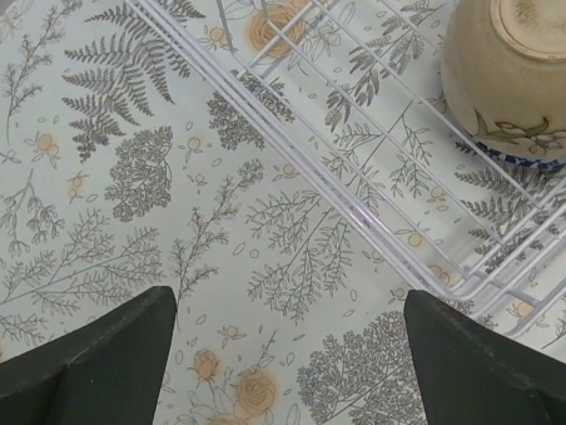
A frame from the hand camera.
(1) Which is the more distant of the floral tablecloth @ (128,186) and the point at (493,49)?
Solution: the floral tablecloth @ (128,186)
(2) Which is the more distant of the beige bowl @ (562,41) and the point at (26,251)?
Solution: the point at (26,251)
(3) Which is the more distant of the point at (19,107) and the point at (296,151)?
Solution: the point at (19,107)
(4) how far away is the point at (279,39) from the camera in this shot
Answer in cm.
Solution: approximately 35.2cm
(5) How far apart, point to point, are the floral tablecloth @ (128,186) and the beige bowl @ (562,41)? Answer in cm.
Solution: approximately 28.3cm
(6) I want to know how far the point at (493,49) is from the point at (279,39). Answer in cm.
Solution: approximately 16.3cm
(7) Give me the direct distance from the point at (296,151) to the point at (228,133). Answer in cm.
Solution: approximately 5.1cm
